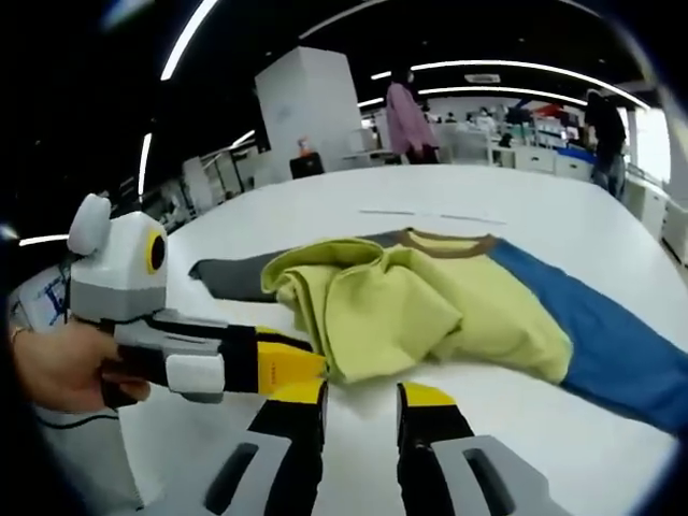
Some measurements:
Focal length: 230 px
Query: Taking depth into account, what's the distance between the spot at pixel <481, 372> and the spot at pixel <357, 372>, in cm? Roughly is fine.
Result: approximately 9 cm
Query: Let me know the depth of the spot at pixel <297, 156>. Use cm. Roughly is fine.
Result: approximately 267 cm
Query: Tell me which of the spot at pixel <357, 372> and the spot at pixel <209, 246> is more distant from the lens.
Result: the spot at pixel <209, 246>
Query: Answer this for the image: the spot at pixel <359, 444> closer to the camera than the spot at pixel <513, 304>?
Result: yes
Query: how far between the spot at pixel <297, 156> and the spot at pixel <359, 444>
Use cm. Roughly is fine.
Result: approximately 318 cm
